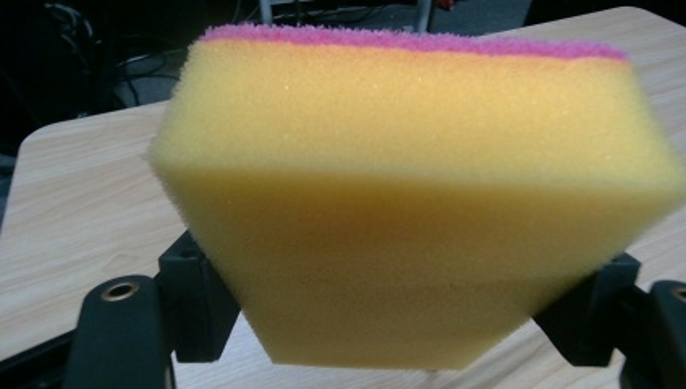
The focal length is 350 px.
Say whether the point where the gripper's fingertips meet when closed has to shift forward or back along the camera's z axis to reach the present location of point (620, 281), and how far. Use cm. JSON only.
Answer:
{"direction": "back", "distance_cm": 4.5}

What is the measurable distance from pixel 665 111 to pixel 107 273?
0.532 meters

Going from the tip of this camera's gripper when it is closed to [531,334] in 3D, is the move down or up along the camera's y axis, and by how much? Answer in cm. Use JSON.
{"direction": "down", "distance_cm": 7.9}

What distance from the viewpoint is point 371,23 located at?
199.8cm

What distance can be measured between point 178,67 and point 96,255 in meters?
1.514

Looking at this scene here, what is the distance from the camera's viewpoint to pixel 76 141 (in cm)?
30.7

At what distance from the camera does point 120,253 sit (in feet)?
0.778

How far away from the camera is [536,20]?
1322 mm

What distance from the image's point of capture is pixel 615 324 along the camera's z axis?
0.069m

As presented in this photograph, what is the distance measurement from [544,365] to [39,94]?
1.323 meters

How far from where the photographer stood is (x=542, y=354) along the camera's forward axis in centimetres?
20.4

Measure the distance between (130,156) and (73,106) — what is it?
1.113m

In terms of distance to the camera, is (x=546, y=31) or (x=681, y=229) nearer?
(x=681, y=229)

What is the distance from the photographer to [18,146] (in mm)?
1005

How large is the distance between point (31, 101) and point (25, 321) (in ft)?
3.528

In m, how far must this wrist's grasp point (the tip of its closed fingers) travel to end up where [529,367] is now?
0.159

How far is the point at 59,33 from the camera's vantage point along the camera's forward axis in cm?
108.5

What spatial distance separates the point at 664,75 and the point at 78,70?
150.0 cm

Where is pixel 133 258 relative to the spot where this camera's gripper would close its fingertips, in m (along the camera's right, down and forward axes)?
(-0.151, 0.037, 0.123)

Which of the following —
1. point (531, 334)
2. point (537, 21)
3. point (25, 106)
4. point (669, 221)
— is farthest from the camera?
point (537, 21)

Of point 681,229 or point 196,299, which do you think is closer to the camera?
point 196,299

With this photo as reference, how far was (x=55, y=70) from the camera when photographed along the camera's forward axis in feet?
3.487

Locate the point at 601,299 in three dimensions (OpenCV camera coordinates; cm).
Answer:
(5.1, 2.1, 6.9)

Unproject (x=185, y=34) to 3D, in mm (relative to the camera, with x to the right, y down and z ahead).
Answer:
(-610, -621, 1359)

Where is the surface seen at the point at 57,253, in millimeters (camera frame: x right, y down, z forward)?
(-193, 40, 235)

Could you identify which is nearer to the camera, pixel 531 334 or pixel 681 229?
pixel 531 334

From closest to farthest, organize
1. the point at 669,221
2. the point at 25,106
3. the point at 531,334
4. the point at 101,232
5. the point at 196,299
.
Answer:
the point at 196,299 < the point at 531,334 < the point at 101,232 < the point at 669,221 < the point at 25,106
